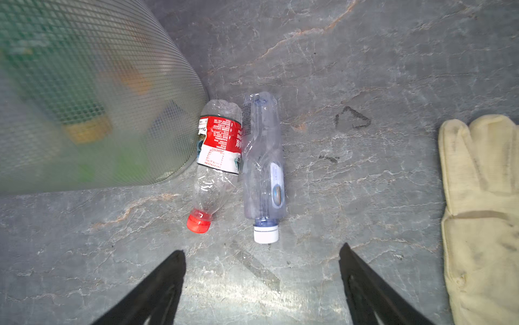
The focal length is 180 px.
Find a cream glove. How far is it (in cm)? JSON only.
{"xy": [478, 149], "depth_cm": 22.5}
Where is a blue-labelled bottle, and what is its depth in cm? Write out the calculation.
Pixel: (262, 148)
Endpoints: (243, 168), (282, 167)
Size in the image = sqrt((282 - 243)^2 + (168 - 167)^2) = 39 px
True size ≈ 5.2 cm
Depth = focal length * true size / size in the image = 180 * 5.2 / 39 = 24.0 cm
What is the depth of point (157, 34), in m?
0.18
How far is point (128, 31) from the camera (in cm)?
14.5
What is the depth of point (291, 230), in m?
0.26
